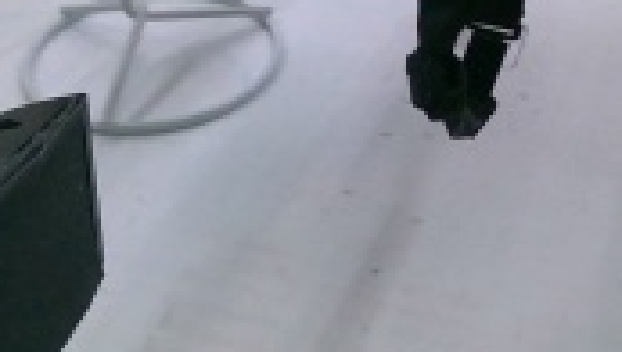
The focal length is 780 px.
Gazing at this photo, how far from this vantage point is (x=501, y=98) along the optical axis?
381 mm

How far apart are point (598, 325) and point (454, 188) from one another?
0.082 m

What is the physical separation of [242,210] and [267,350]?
7.0 cm

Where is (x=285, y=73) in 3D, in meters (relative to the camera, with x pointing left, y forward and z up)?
(0.013, 0.400, 0.053)

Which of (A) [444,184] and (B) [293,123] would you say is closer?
(A) [444,184]

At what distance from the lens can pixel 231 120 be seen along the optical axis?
1.222 ft

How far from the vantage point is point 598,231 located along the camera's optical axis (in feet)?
1.027

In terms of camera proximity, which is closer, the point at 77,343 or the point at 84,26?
the point at 77,343

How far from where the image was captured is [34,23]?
0.442m

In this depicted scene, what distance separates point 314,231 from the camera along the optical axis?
316mm

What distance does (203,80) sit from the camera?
1.299 ft

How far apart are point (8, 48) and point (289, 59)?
0.154 metres

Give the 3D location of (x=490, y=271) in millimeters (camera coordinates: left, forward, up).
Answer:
(-69, 300, -36)

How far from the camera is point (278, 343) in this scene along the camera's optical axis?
27.8 centimetres

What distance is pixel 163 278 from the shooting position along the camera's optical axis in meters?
0.301

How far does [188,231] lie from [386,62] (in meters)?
0.149

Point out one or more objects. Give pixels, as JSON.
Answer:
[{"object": "white wire stand", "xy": [149, 55]}]

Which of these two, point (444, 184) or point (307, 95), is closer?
point (444, 184)
